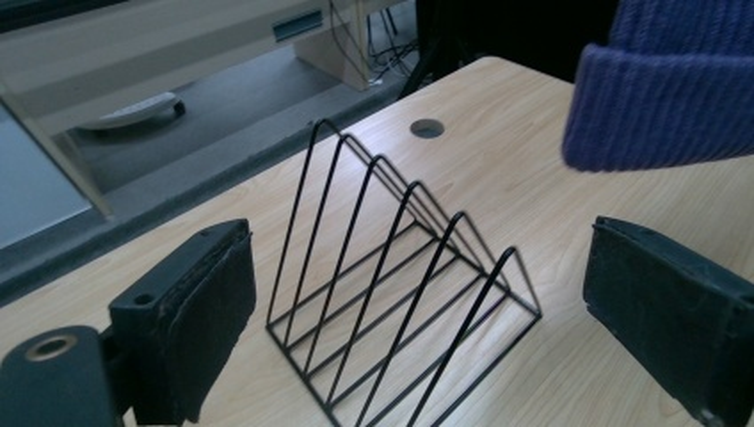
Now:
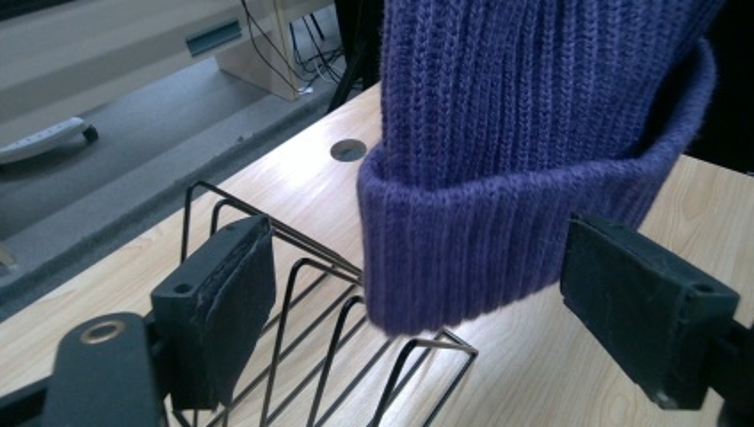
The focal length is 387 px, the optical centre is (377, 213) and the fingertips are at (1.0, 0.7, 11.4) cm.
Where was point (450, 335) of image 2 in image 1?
[517, 298]
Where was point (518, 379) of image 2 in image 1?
[581, 345]
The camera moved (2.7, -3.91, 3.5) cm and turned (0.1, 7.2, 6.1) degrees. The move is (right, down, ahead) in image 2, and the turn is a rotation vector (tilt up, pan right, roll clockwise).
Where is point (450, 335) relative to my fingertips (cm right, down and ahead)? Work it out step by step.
In image 1: (517, 298)
Lens distortion: small
Without the rotation = (517, 298) rotated by (-0.1, -7.2, -6.1) degrees = (472, 283)
Disparity in y = 283 - 335 = -52 px
Pixels from centre = 283 - 213 = 70 px
Depth = (focal length * move down - pixels from centre * move ahead) / disparity = (387 * (-3.91) - 70 * 3.5) / (-52) = (-1513.17 - 245) / (-52) = -1758.17 / (-52) = 33.8 cm
Right of the camera = (x - centre x) * depth / focal length = (450 - 377) * 33.8 / 387 = 6.4 cm
Down from the camera = (y - centre y) * depth / focal length = (335 - 213) * 33.8 / 387 = 10.7 cm
Offset = (right, down, depth) - fingertips = (6.4, 10.7, 33.8) - (1.0, 0.7, 11.4) = (5.4, 10.0, 22.4) cm
If I closed now, would that point be between the fingertips? no
